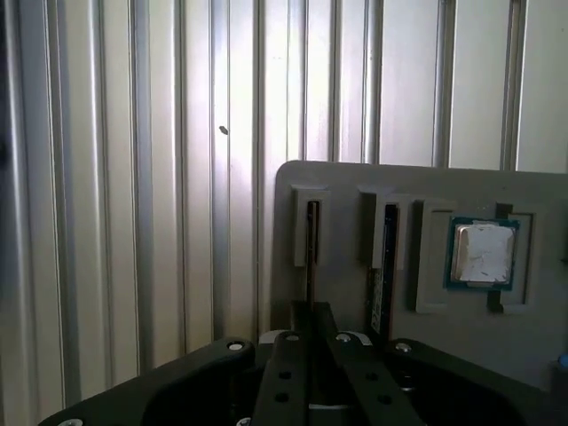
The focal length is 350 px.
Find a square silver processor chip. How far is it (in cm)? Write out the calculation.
Pixel: (484, 244)
Endpoints: (480, 284), (486, 222)
Size in the image = sqrt((486 - 480)^2 + (284 - 222)^2) = 62 px
True size: about 3.2 cm
Distance from the camera = focal length * true size / size in the image = 350 * 3.2 / 62 = 18.1 cm
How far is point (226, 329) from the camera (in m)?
0.189
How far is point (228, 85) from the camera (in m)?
0.178
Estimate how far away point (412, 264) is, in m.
0.180
